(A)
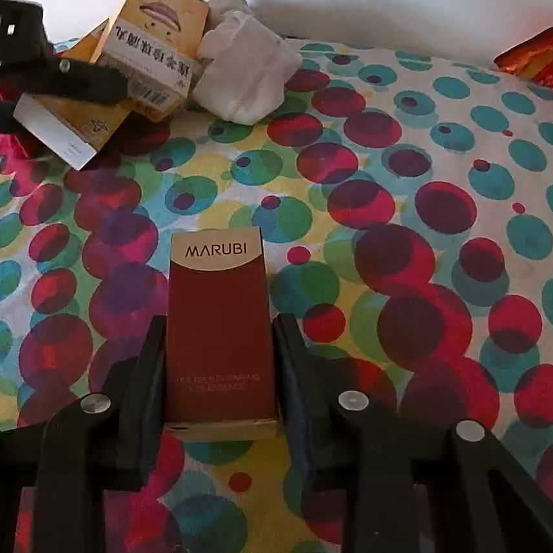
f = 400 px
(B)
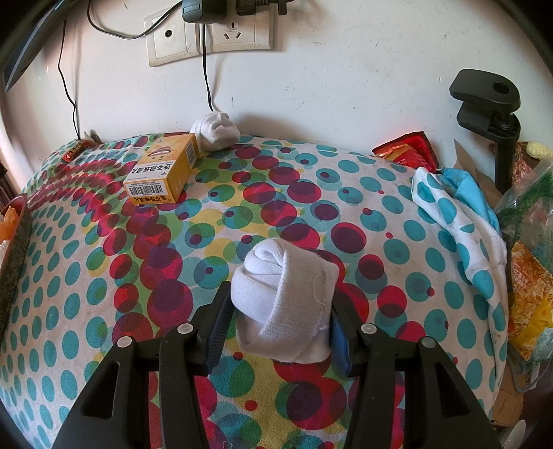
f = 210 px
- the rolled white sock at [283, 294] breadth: 1.8 inches
